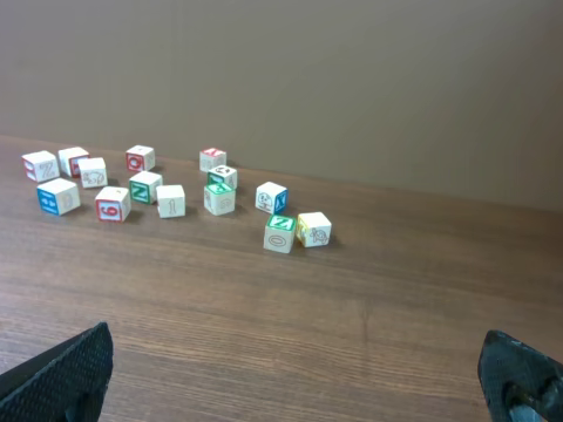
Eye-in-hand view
What's the camera depth reading for the spot at column 208, row 109 in millimetres? Leave out the unit.
Answer: 597
I'd like the distance from the camera to the red-printed cube at column 112, row 204. I need it in millimetres. Leave out the unit.
Answer: 444
If I drew a straight line from the spot at column 287, row 272 to the green-faced cube at column 144, row 186, how long would it be in millimetres? Leave out the unit.
Answer: 219
How far away does the spot at column 524, row 247 sit from the point where this was shot in millimetres? Leave out the unit.
Answer: 507
farther from camera: the spot at column 153, row 252 or the green-faced cube at column 144, row 186?
Answer: green-faced cube at column 144, row 186
Tell me the distance from the viewpoint to the blue-printed cube at column 58, row 196. I need it in millimetres. Leave out the unit.
Answer: 444
Hey, which is nearer the camera, the spot at column 429, row 385 or the spot at column 287, row 272?
Answer: spot at column 429, row 385
